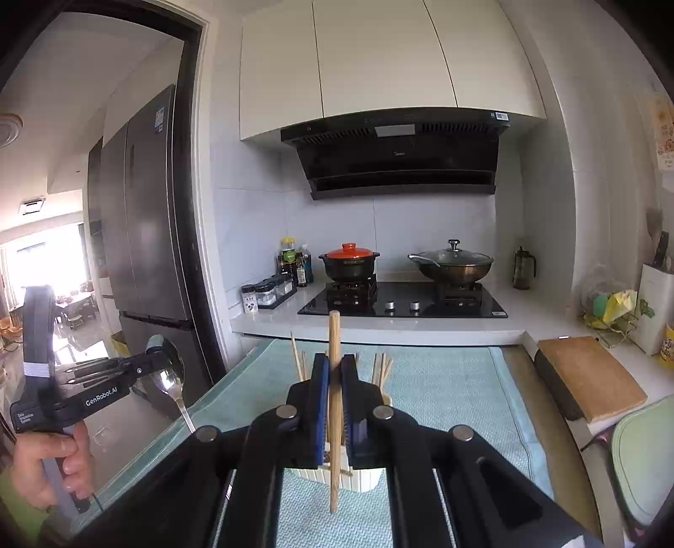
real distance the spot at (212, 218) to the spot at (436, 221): 98.2 centimetres.
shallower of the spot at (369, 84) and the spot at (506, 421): The spot at (506, 421).
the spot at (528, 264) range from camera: 90.9 centimetres.
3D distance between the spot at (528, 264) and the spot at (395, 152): 76.8 centimetres.
